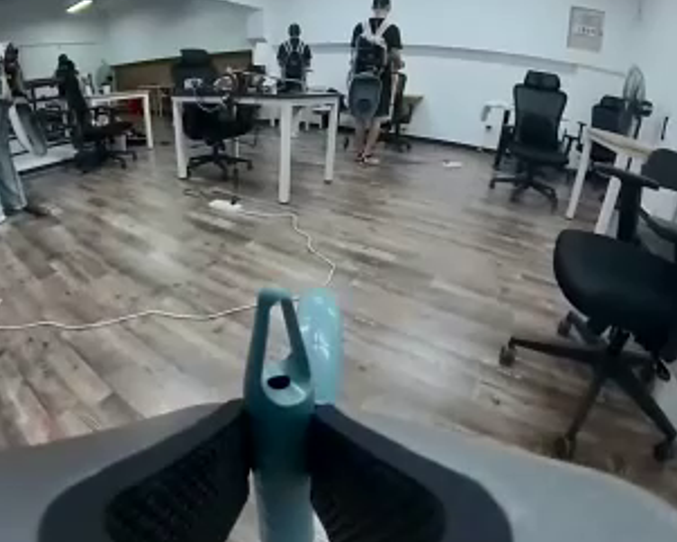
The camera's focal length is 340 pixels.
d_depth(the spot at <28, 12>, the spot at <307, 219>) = 4.5ft
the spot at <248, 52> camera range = 16.8ft
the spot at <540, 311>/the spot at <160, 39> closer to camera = The spot at <540, 311>
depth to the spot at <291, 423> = 0.3ft
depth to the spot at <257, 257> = 5.5ft
